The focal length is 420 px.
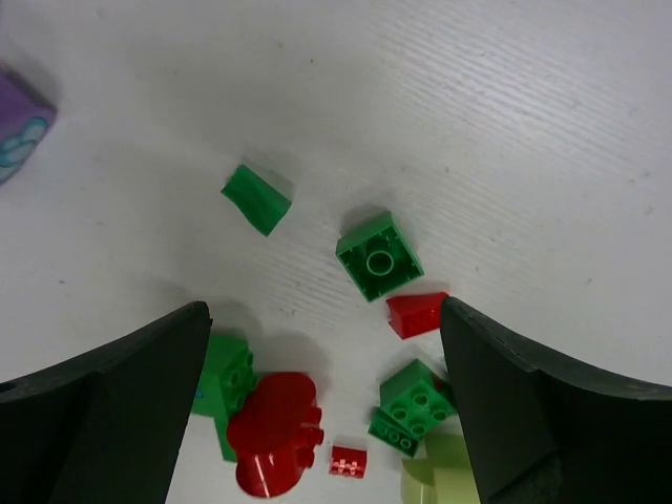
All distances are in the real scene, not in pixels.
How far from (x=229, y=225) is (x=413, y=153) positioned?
4.01 inches

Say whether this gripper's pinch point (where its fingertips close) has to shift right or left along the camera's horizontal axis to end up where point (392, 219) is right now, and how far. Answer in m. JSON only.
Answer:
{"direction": "right", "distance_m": 0.031}

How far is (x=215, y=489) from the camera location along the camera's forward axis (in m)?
0.306

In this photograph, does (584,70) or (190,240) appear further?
(190,240)

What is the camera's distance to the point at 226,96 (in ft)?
0.640

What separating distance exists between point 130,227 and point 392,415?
18.0 cm

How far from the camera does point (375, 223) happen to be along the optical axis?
20.9 centimetres

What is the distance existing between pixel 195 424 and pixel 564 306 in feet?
0.803

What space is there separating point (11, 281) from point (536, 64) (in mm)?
305

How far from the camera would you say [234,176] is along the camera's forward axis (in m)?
0.204

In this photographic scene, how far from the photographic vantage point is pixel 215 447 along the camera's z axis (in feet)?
0.945

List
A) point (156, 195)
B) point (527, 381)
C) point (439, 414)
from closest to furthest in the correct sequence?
point (527, 381)
point (156, 195)
point (439, 414)

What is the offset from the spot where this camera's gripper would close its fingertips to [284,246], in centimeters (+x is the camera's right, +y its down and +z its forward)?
(-2.4, -2.4, 7.5)

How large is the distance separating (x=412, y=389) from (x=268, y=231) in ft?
0.394

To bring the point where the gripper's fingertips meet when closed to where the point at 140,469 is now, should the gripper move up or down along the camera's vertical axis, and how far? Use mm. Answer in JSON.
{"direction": "down", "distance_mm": 32}

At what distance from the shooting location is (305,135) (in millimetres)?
201

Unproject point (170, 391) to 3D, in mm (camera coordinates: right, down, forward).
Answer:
(-46, 38, 115)

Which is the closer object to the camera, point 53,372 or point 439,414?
point 53,372

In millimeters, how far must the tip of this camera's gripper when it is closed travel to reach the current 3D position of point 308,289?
86

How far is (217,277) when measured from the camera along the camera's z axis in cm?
23.4

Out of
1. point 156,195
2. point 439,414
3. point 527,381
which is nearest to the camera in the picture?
point 527,381

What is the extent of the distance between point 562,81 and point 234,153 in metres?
0.156

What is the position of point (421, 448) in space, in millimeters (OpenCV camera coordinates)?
(53, 123, 261)

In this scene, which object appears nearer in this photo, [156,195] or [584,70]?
[584,70]

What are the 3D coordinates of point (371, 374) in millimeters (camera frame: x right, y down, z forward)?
(20, 73, 255)

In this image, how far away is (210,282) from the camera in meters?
0.235

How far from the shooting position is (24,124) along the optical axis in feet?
0.600
